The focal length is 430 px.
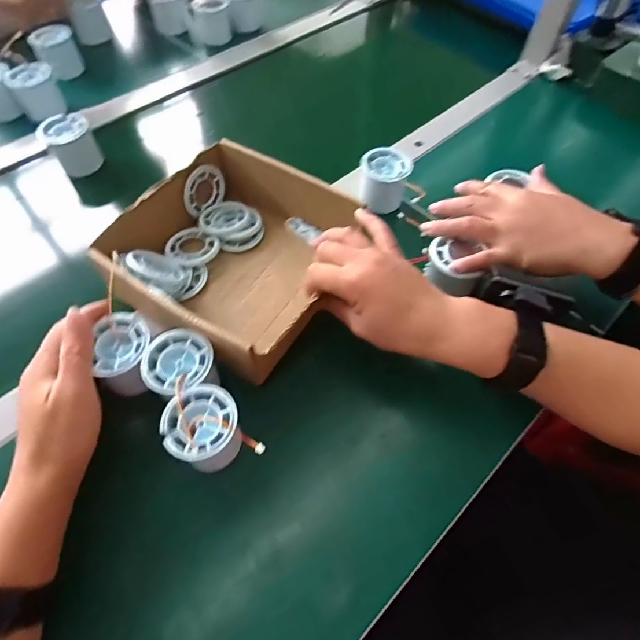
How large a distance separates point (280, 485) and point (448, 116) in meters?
0.671

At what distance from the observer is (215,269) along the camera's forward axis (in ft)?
1.491

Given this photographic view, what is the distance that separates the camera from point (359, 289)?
33.8 centimetres

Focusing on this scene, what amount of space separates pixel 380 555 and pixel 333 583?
0.053m

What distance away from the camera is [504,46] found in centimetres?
77.0

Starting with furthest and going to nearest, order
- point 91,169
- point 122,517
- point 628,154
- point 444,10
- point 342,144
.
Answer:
point 342,144, point 444,10, point 628,154, point 91,169, point 122,517

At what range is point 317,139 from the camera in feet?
3.553

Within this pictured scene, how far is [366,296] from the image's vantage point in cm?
33.7

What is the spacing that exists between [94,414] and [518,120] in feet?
2.589

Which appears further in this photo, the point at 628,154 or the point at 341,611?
the point at 628,154

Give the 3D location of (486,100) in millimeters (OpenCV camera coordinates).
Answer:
(277, -363, 709)

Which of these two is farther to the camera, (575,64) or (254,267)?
(575,64)

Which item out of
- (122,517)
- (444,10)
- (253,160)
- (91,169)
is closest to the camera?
(122,517)

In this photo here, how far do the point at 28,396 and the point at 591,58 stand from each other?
83.8 cm

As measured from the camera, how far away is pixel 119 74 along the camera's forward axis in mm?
732

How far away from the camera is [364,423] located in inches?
17.92

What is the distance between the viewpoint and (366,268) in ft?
1.119

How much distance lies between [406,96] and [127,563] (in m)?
0.983

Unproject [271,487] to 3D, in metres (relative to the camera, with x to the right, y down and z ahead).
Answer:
(-0.048, 0.166, 0.423)

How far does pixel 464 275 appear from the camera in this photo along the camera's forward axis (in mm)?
389

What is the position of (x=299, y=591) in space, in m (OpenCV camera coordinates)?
(-0.019, 0.251, 0.395)

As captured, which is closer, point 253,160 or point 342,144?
point 253,160

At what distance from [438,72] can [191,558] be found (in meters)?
0.949
